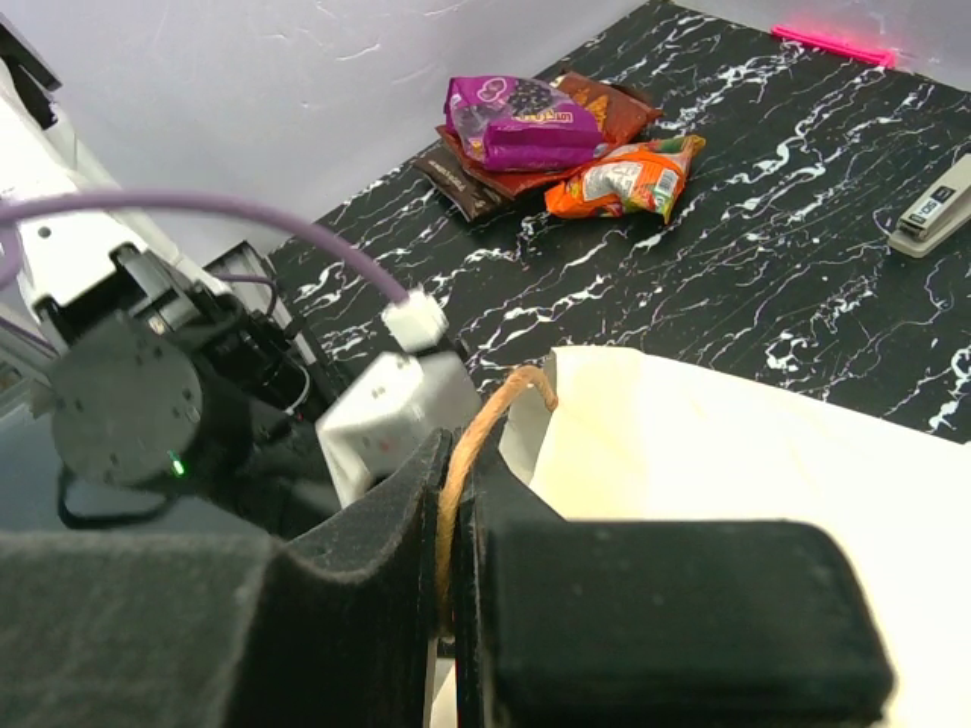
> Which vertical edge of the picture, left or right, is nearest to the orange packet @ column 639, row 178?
Right
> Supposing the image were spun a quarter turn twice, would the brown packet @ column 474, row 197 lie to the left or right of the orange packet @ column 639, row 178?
Right
